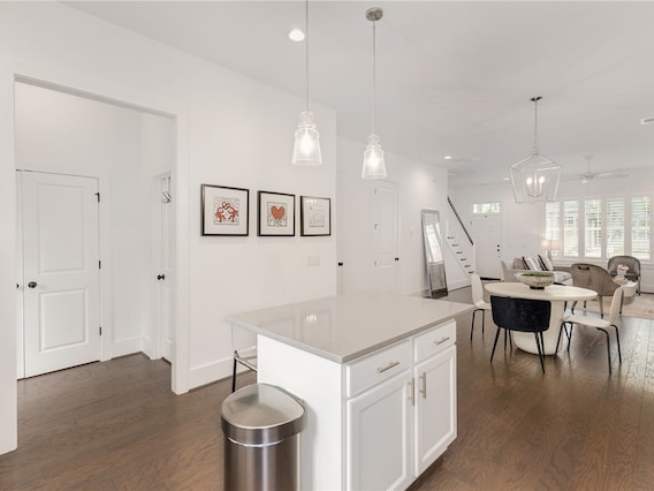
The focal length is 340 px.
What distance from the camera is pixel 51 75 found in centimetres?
230

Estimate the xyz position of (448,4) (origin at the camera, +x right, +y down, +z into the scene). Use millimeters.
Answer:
(834, -1655, 2312)

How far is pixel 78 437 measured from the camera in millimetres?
2335

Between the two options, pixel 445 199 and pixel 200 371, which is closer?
pixel 200 371

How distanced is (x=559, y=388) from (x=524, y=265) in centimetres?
409

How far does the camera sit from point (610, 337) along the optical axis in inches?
177

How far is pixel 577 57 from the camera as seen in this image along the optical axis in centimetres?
297

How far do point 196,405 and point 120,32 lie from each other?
2988 mm

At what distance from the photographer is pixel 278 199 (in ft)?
12.0

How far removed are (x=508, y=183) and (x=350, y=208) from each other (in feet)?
21.4

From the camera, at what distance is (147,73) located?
276 cm

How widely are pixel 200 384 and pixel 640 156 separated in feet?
29.1

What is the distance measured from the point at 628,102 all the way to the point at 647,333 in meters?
3.11

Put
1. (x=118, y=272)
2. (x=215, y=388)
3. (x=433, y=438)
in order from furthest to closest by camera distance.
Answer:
(x=118, y=272) > (x=215, y=388) > (x=433, y=438)

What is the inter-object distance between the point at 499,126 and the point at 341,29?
3323 mm

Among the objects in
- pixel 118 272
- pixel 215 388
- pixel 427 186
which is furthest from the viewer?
pixel 427 186

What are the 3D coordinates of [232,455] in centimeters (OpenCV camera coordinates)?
(-41, 91, 147)

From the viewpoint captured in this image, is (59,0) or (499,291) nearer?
(59,0)

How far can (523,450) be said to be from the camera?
2.16 m

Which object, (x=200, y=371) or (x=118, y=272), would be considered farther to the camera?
(x=118, y=272)

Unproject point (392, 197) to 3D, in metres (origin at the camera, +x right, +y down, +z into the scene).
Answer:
(1.28, -0.94, 6.62)

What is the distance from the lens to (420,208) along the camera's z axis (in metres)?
7.40

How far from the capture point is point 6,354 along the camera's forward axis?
2.14m
